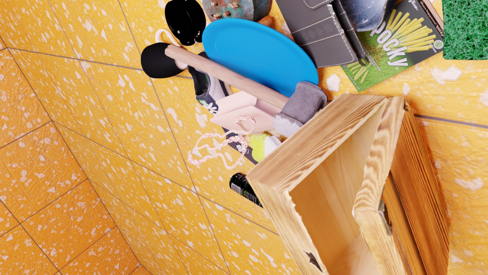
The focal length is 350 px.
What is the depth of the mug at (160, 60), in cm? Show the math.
Edges: (164, 29), (164, 78)
Real size: about 12.0 cm
Size in pixels = 78 - 29 = 49 px
Distance from the camera = focal length * real size / size in pixels = 350 * 12.0 / 49 = 85.7 cm
